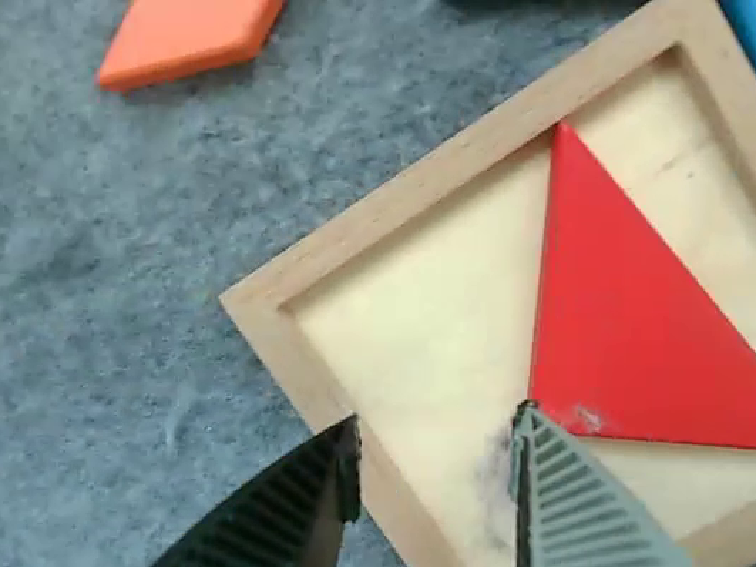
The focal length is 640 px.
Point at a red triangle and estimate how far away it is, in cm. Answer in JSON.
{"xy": [638, 344], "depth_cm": 14.2}
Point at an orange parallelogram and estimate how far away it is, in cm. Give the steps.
Location: (190, 34)
Edge pixels: (110, 46), (262, 46)
Apparent size = 262 - 110 = 152 px
Real size ≈ 3.1 cm
Depth = focal length * real size / apparent size = 640 * 3.1 / 152 = 13.1 cm
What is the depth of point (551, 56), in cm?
13.9
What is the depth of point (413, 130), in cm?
14.3
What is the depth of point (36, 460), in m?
0.17
